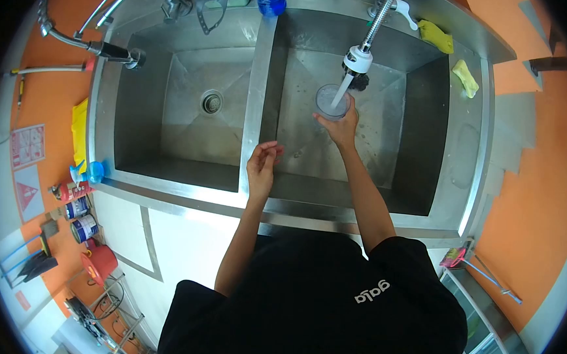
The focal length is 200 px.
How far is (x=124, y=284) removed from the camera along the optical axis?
1556 mm

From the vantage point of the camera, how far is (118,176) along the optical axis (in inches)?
20.55

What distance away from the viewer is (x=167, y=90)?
2.444 feet

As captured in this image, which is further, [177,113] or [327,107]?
[177,113]

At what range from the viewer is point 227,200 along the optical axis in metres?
0.502

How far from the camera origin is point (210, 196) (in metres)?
0.509

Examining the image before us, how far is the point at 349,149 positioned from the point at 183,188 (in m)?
0.456

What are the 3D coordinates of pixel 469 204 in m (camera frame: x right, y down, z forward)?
(0.614, 0.089, 0.442)

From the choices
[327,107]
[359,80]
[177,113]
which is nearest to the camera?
[327,107]

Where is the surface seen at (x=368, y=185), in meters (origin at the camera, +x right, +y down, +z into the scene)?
(0.181, 0.017, 0.402)

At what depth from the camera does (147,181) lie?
1.712 feet

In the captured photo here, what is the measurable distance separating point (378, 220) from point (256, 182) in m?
0.255

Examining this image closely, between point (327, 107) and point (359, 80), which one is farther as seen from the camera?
point (359, 80)

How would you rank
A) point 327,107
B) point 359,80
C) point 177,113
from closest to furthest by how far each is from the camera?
1. point 327,107
2. point 359,80
3. point 177,113

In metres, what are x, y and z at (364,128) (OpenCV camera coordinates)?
(0.317, -0.190, 0.720)

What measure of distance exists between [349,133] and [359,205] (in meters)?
0.167

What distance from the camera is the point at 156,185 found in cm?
51.5

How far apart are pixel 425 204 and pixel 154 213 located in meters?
1.966

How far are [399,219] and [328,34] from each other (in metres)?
0.624

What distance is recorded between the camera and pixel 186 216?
1.913 meters

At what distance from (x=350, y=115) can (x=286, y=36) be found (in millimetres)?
366

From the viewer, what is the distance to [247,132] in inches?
18.20
